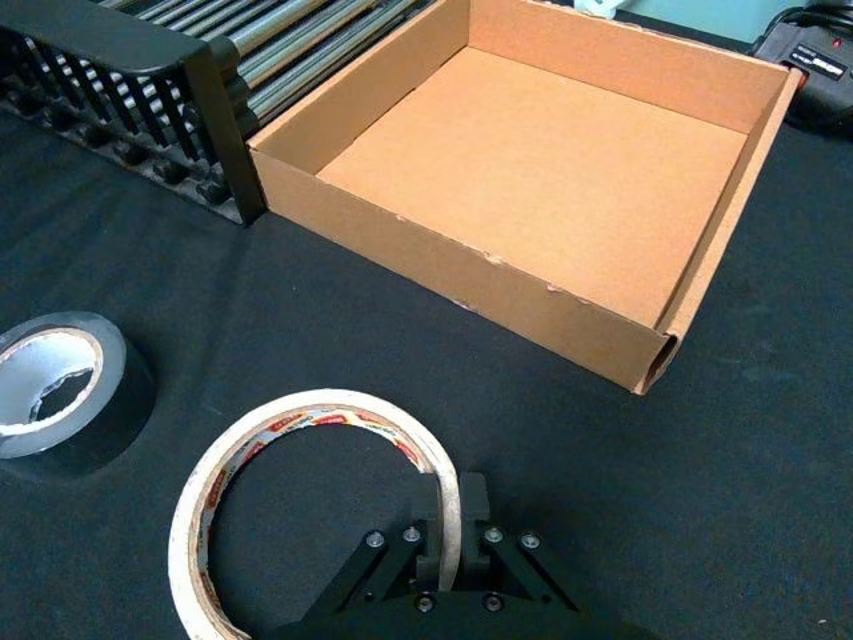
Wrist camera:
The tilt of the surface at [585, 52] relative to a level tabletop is 87°.
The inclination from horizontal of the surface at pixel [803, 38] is 38°.
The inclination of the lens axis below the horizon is 54°.
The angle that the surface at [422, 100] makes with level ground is 1°.
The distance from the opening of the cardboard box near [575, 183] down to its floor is 39 millimetres.
